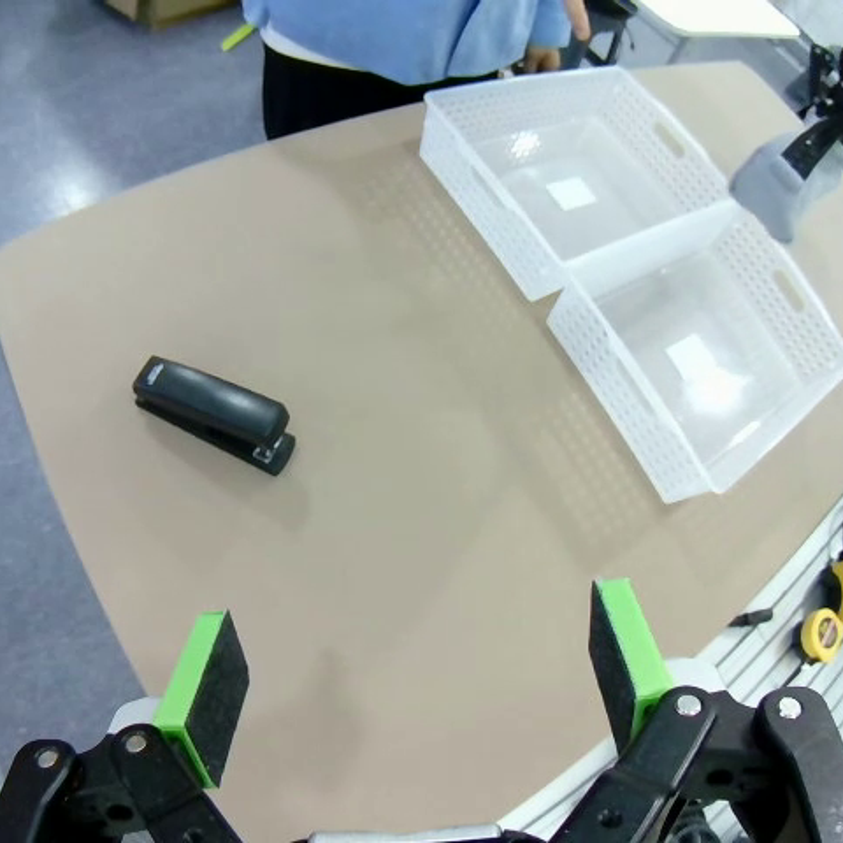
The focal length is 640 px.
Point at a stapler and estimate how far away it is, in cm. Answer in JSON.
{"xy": [215, 413], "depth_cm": 40.6}
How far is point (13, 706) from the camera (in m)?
1.125
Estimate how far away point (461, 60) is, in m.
0.683
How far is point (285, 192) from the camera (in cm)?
54.9
